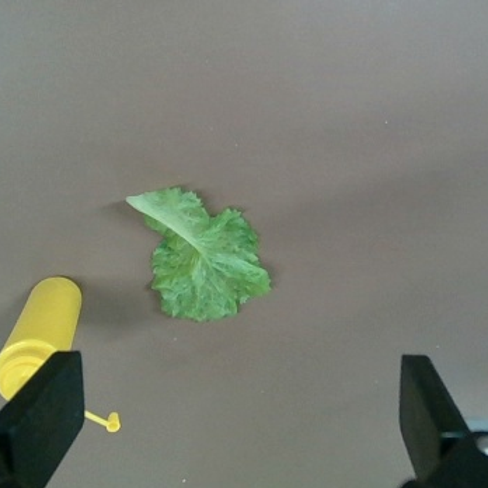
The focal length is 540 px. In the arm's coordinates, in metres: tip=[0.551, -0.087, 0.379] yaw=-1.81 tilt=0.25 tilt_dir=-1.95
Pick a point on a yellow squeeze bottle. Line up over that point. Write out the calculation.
Yellow squeeze bottle: at (39, 337)
Going straight down, the gripper lands at: (172, 175)
Error right in the picture ≈ -0.110 m
Error up in the picture ≈ -0.099 m
Picture right, in the arm's axes = (cos(yaw), sin(yaw)) = (cos(-1.81), sin(-1.81)) = (-0.237, -0.972)
Picture up, in the arm's axes = (-sin(yaw), cos(yaw)) = (0.972, -0.237)
Move = error right × picture right + error up × picture up = -0.110 × (-0.237, -0.972) + (-0.099) × (0.972, -0.237) = (-0.070, 0.130) m
New position = tip + move = (0.551, -0.087) + (-0.070, 0.130) = (0.481, 0.043) m
Distance to move = √((-0.070)² + 0.130²) = 0.148 m
Lined up to begin with (within 0.02 m)? 0.148 ≥ 0.02, so no
